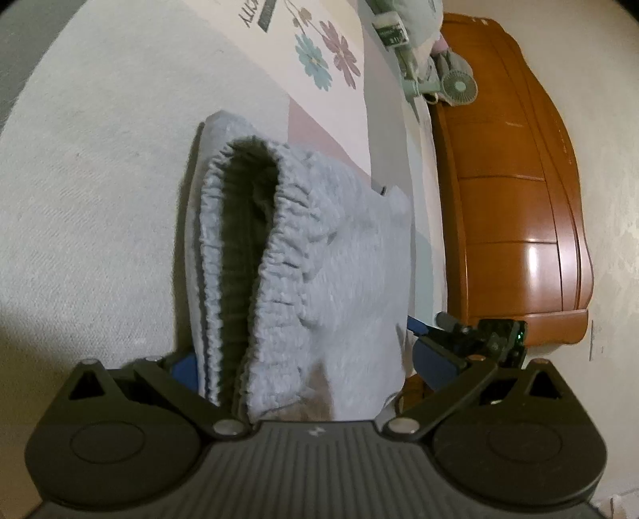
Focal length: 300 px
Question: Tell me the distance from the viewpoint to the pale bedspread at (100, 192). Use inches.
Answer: Roughly 3.5 in.

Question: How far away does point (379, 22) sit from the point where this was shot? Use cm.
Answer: Roughly 47.3 cm.

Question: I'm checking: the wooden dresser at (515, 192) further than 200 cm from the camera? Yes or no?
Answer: No.

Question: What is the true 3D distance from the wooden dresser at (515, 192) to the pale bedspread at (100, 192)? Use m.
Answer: Roughly 1.201 m.

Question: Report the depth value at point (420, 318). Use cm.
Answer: Roughly 57.2 cm.

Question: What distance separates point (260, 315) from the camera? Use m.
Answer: Roughly 0.109 m.

